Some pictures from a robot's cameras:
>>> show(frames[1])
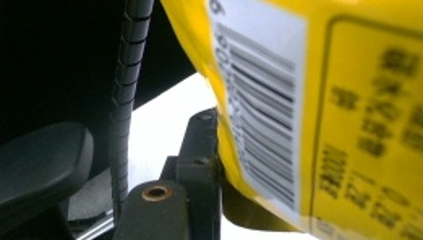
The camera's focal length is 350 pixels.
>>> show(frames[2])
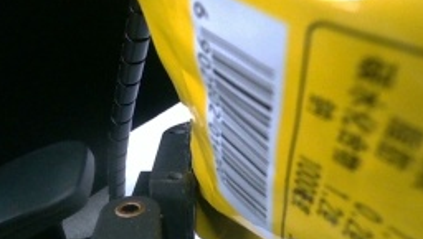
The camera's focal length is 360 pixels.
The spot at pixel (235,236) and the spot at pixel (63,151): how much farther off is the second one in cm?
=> 19.2
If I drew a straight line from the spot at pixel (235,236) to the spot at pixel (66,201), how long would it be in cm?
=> 18.7
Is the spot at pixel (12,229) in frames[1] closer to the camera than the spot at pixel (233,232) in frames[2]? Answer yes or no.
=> no
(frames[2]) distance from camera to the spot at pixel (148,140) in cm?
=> 38.3
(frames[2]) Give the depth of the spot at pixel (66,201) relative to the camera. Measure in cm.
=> 25.1
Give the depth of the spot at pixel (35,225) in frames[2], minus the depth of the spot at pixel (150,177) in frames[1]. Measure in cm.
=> -6.8
